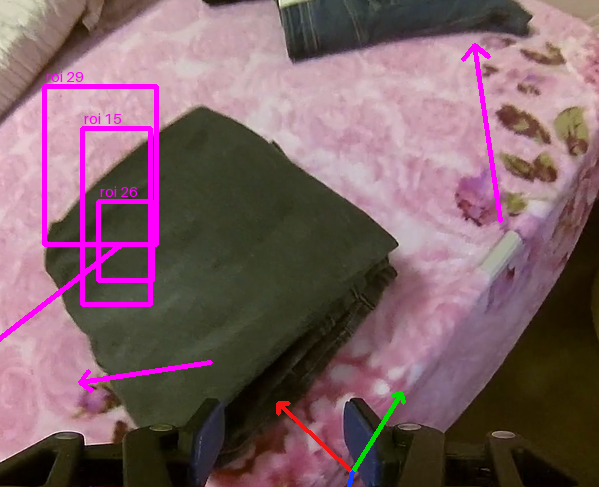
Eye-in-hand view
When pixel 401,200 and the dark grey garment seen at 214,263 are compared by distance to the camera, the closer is the dark grey garment seen at 214,263.
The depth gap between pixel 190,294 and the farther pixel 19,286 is 0.109 m.
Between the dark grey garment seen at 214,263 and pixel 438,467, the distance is 0.268 m.
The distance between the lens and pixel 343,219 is 0.314 m.
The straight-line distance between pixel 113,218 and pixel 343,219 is 0.208 m.
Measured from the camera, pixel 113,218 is 0.368 m away.
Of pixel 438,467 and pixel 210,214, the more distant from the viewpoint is pixel 210,214.
